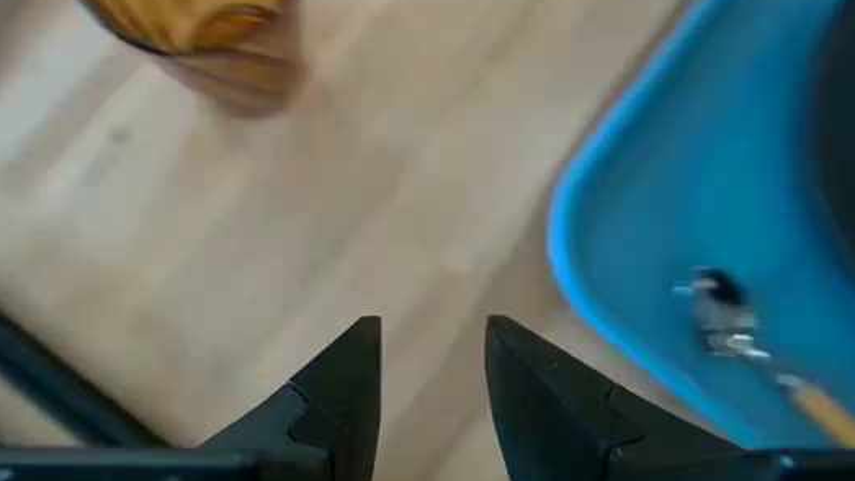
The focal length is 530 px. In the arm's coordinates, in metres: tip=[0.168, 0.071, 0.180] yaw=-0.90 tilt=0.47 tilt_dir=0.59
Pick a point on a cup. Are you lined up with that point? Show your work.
Cup: pixel (196, 5)
Spot straight below the gripper: (397, 323)
Offset right in the image ≈ -0.110 m
Offset up in the image ≈ 0.174 m
Image right, in the arm's axes = (cos(yaw), sin(yaw)) = (cos(-0.90), sin(-0.90)) = (0.622, -0.783)
Image up, in the arm's axes = (-sin(yaw), cos(yaw)) = (0.783, 0.622)
Move = offset right × image right + offset up × image up = -0.110 × (0.622, -0.783) + 0.174 × (0.783, 0.622) = (0.068, 0.194) m
Goal = tip + move = (0.168, 0.071) + (0.068, 0.194) = (0.236, 0.265) m
Distance to move = √(0.068² + 0.194²) = 0.206 m
Lined up (within 0.02 m)? 0.206 ≥ 0.02, so no
